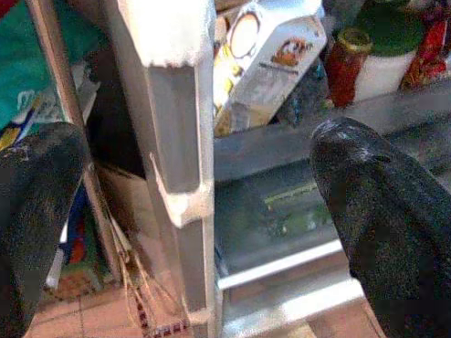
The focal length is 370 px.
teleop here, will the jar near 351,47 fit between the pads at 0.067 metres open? Yes
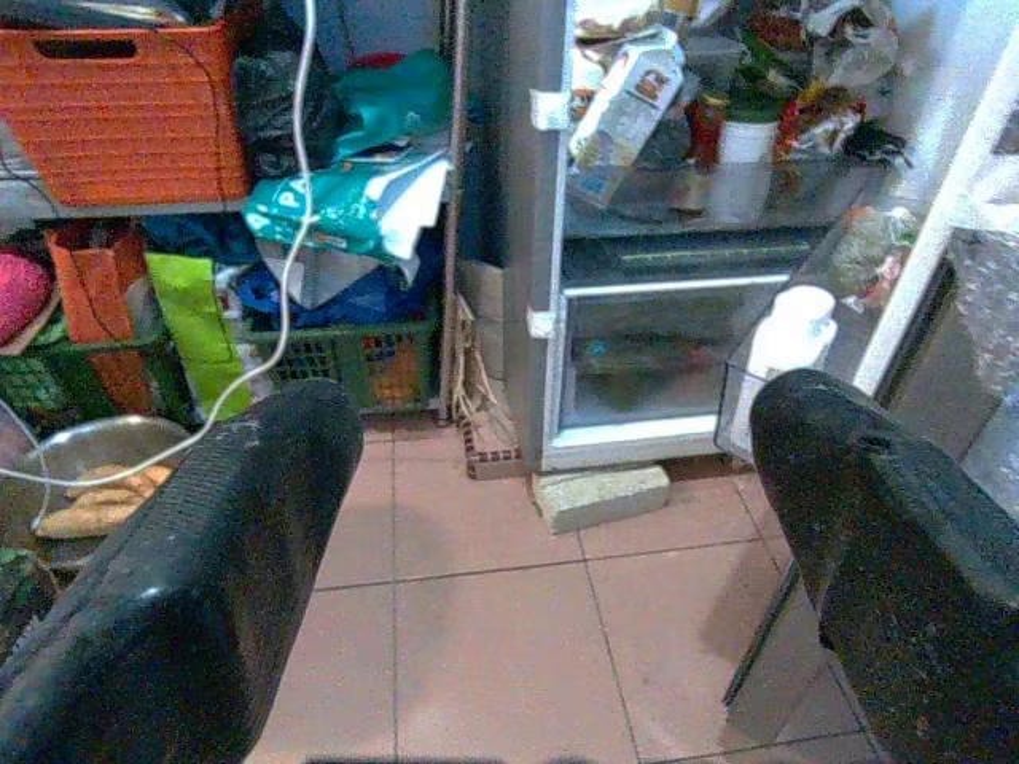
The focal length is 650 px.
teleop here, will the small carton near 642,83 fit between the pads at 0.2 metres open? Yes
